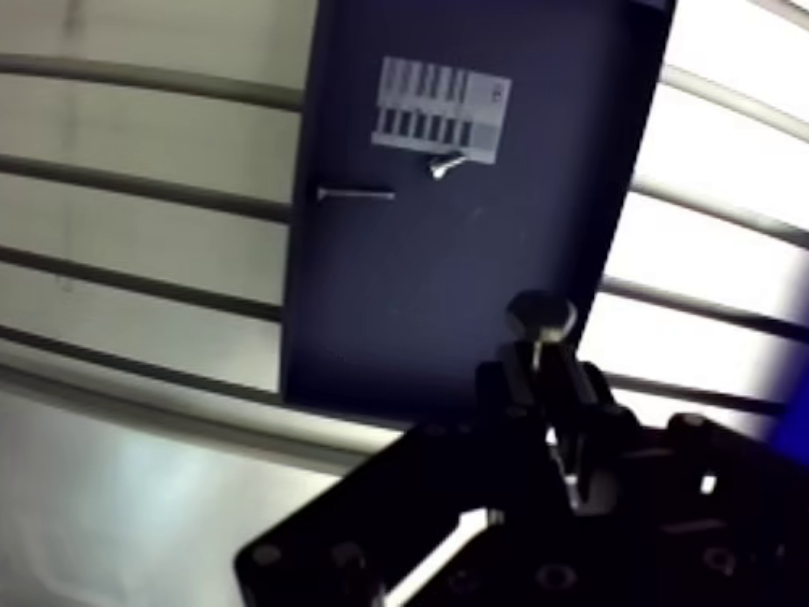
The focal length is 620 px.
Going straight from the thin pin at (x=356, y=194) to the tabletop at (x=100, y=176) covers 12.4 cm.
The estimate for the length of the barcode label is 5.0 cm.
